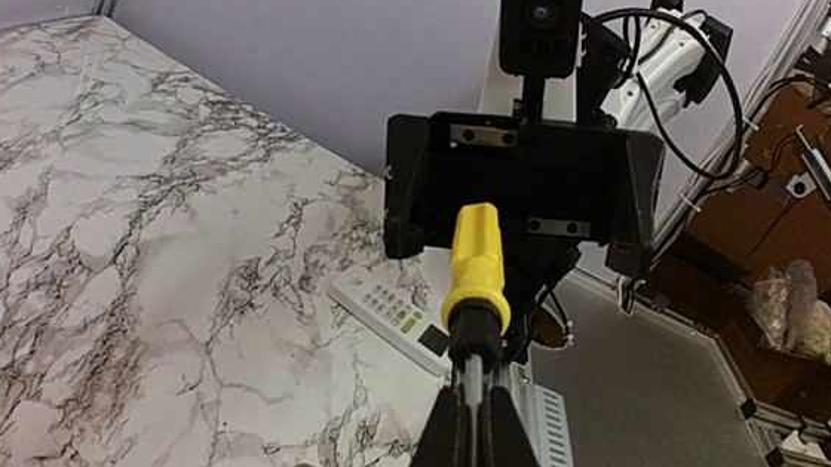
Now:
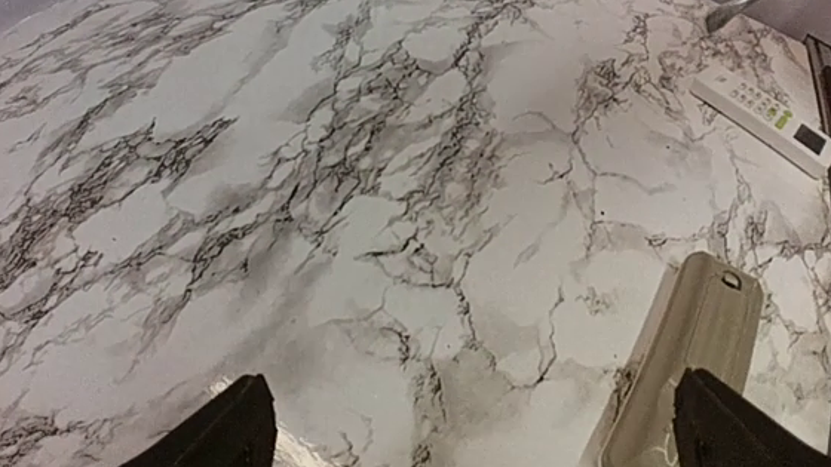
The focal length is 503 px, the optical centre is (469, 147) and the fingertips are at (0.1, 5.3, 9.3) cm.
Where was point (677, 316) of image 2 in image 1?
out of view
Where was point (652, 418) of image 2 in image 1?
out of view
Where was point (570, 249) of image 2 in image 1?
[196, 458]
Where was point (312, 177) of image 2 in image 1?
out of view
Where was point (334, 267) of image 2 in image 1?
out of view
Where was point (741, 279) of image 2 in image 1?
out of view
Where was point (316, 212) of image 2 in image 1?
out of view
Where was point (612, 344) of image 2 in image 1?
out of view
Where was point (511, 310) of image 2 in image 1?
out of view
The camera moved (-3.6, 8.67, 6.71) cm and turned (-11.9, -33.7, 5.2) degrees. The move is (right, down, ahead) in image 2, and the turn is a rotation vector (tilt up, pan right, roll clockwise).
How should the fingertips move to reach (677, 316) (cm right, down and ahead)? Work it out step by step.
Match in image 1: out of view, so can't triangulate
Depth by eye ≈ 20.7 cm
Right of the camera ≈ 9.5 cm
Down from the camera ≈ 7.7 cm
From the fingertips = (right, down, depth) - fingertips = (9.5, 7.7, 20.7) - (0.1, 5.3, 9.3) = (9.4, 2.4, 11.4) cm
Is that point where the fingertips would close? no
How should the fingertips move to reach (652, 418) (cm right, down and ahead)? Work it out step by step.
Match in image 1: out of view, so can't triangulate
Depth by eye ≈ 16.5 cm
Right of the camera ≈ 7.0 cm
Down from the camera ≈ 10.4 cm
From the fingertips = (right, down, depth) - fingertips = (7.0, 10.4, 16.5) - (0.1, 5.3, 9.3) = (6.9, 5.1, 7.2) cm
Is that point where the fingertips would close? no
